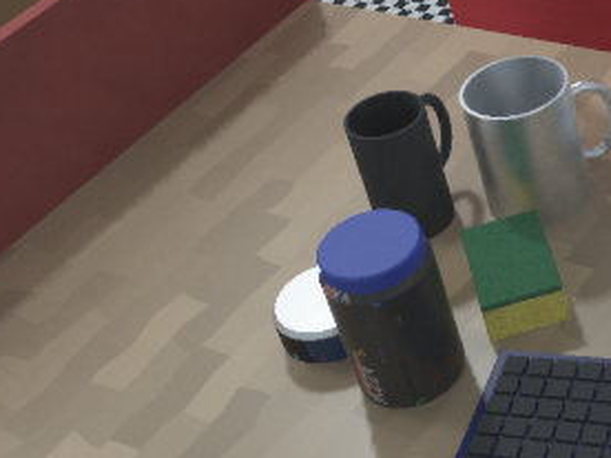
> Going by depth from the camera, is the surface at (452, 242) the nearer one relative to the surface at (410, 332)?
No
> From the camera, how far is the surface at (470, 308)? I need it in cm.
109.6
> How far do you reckon the mug at (532, 142) is from the sponge at (514, 275)? I need it in cm.
11.1
> I'd like the distance from the camera to the sponge at (514, 275). I need it in cm.
105.4
> Let me check the distance from the surface at (386, 173) to the surface at (428, 370). I need it in cm.
19.5
> Depth reading at the mug at (532, 142)? I need it in cm.
109.1
